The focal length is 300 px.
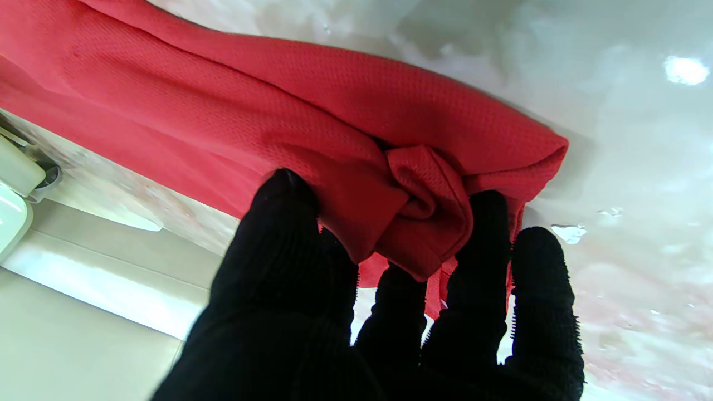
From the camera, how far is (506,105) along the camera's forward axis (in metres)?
0.095

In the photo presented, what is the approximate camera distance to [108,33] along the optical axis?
128 mm

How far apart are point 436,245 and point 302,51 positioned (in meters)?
0.082

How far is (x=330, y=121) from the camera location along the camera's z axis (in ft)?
0.360

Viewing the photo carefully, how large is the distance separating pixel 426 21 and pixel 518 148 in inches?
1.87

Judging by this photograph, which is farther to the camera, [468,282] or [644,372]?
[644,372]

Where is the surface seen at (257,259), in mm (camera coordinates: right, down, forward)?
(-23, 12, 67)

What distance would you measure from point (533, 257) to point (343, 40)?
0.100m

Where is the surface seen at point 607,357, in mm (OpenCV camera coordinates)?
(170, 105, 207)

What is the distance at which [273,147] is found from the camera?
4.32 inches

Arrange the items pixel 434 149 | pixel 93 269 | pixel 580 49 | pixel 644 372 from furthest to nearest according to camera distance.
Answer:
pixel 93 269
pixel 644 372
pixel 434 149
pixel 580 49

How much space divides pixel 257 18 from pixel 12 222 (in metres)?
0.699

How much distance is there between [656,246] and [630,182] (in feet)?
0.125

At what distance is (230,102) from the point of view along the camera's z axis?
120 millimetres

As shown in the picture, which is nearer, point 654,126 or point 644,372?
point 654,126

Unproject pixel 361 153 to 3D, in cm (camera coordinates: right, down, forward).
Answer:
(0.0, -1.8, 10.6)

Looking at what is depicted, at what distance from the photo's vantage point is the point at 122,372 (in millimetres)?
487

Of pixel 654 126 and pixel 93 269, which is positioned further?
pixel 93 269

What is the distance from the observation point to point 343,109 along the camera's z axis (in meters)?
0.108

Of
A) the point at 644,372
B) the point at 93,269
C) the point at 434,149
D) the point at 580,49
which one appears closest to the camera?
the point at 580,49

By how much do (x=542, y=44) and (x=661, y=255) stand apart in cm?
10.2

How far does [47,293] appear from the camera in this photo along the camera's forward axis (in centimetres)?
52.7

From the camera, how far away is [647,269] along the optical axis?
0.127m
